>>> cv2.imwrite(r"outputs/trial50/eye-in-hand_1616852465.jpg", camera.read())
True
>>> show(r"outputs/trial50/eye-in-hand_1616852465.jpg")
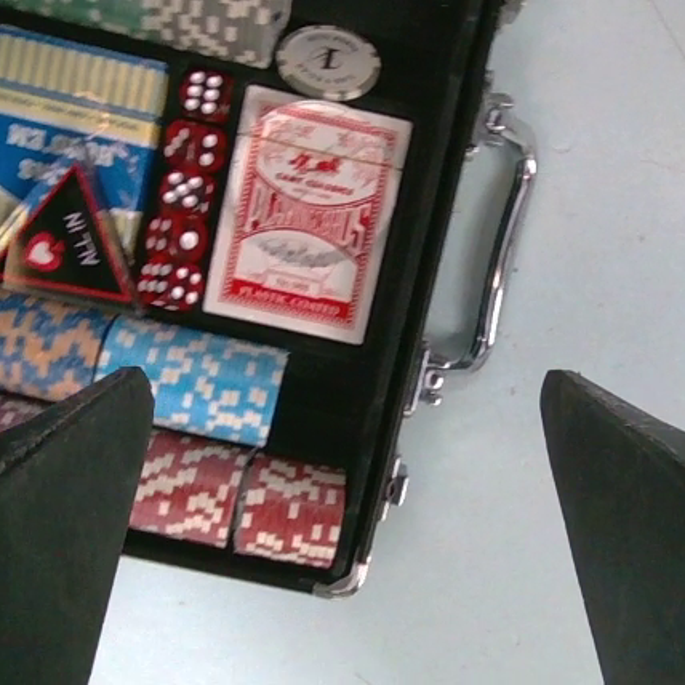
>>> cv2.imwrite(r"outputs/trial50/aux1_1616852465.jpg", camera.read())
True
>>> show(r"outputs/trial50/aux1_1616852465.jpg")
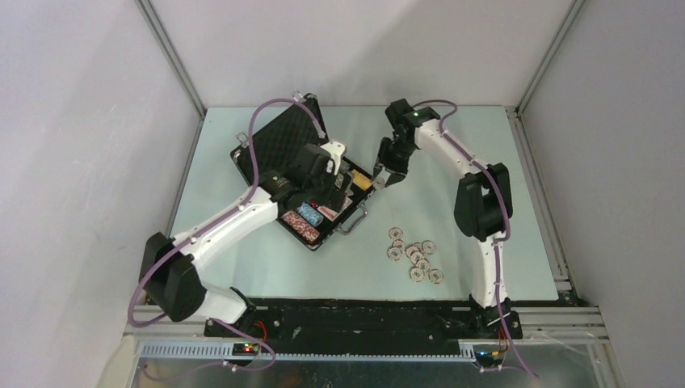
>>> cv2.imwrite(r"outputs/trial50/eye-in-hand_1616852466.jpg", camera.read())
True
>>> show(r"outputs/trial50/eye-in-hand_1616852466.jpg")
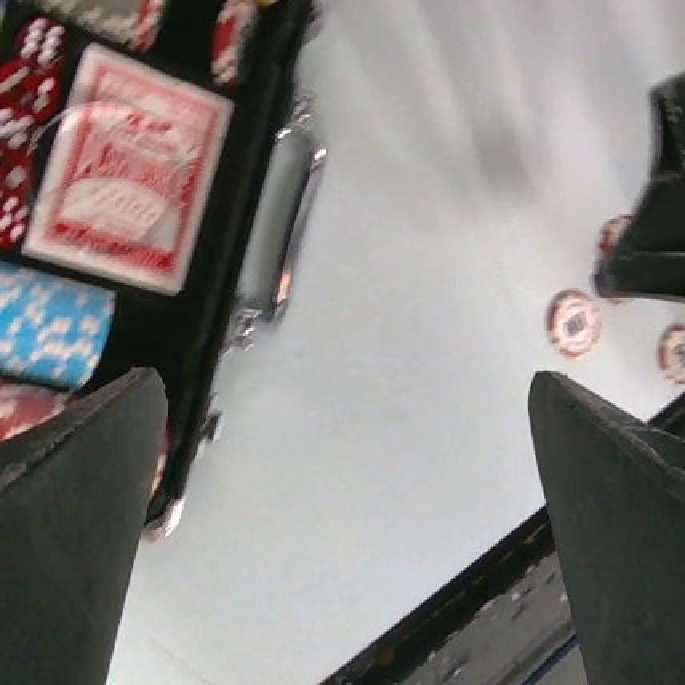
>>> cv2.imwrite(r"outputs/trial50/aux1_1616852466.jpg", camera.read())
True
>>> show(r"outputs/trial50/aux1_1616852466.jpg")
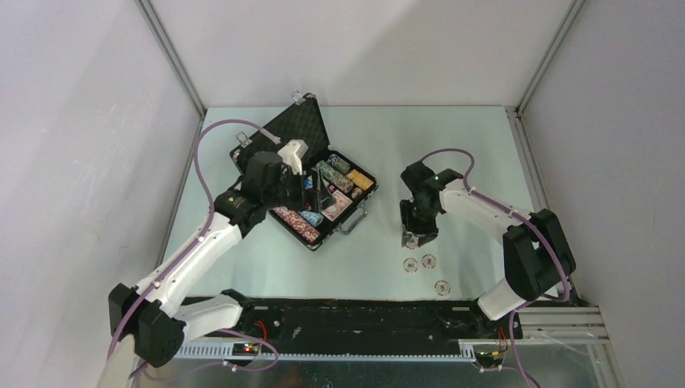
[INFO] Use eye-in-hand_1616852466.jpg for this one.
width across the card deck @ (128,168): 6.7 cm.
